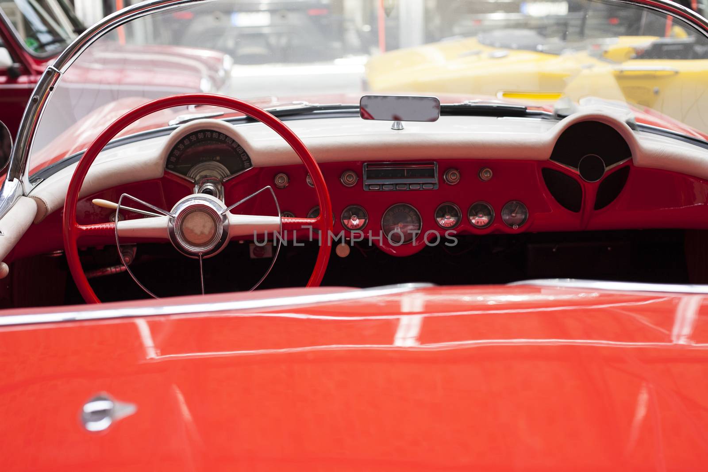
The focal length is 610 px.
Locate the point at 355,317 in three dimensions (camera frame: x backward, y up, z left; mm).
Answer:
(-1013, -137, -2)

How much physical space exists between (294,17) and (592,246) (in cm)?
397

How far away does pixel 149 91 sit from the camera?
116 inches

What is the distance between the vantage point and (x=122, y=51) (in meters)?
3.40

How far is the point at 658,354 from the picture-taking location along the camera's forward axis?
3.00 feet

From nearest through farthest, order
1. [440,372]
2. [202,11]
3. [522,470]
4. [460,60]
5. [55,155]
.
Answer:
[522,470] → [440,372] → [55,155] → [202,11] → [460,60]

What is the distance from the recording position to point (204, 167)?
5.99 feet

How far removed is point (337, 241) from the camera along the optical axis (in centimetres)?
218

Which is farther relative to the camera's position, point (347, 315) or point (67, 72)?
point (67, 72)

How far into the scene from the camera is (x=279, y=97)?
7.49 ft

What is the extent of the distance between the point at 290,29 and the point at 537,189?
12.7 ft

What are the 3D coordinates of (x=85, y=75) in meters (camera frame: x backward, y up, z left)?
(-2.38, 0.63, 1.05)

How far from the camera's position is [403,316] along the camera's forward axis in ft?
3.32

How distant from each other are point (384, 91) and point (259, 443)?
1.63 meters

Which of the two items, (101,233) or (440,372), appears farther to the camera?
(101,233)

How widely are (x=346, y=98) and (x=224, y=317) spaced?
57.7 inches

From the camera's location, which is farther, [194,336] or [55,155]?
[55,155]

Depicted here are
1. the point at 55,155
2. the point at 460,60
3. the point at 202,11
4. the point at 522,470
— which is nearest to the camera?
the point at 522,470

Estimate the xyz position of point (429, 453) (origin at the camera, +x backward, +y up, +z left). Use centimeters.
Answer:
(-76, -27, -9)

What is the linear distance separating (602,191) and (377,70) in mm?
2524

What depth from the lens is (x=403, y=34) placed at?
4.08 metres

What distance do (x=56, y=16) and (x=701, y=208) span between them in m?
4.55

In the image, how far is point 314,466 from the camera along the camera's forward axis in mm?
747
